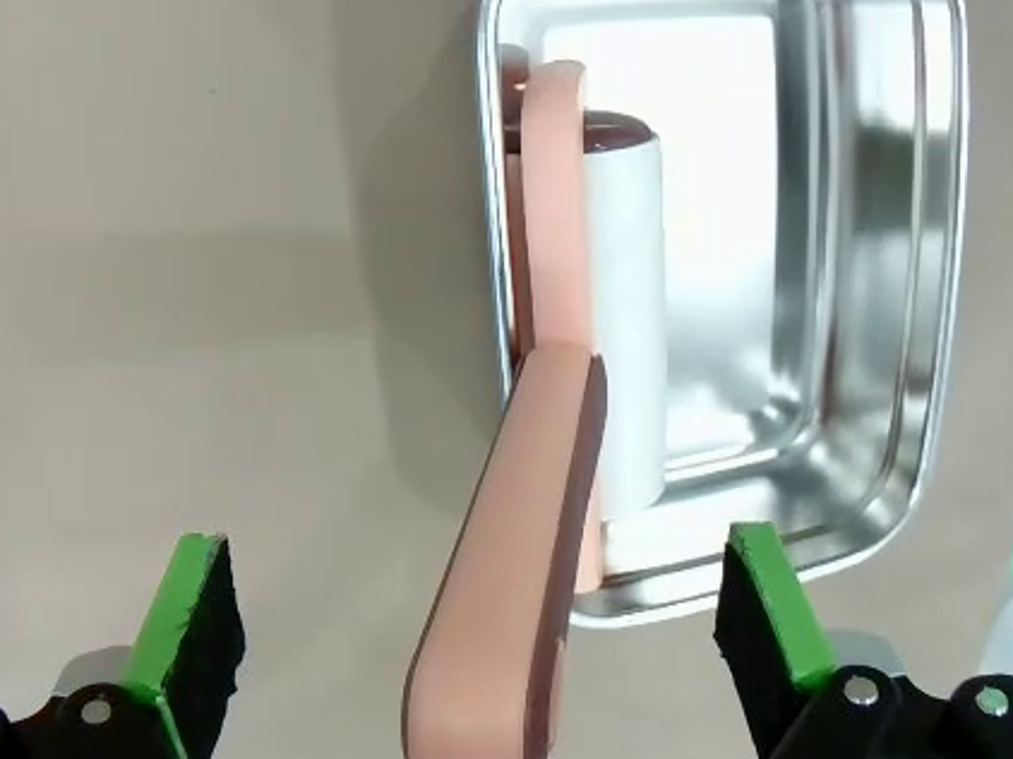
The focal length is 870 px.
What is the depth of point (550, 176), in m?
0.180
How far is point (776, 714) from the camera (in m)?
0.102
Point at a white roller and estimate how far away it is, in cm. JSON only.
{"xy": [625, 224], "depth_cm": 19.7}
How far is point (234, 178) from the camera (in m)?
0.226
